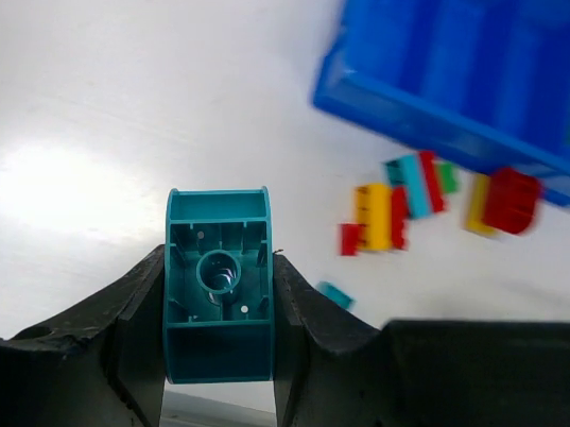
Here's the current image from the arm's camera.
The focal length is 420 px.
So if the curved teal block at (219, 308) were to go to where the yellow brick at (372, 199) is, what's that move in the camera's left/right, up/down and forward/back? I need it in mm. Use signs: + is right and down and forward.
133, -45, 262

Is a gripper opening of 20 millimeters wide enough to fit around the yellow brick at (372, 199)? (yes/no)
No

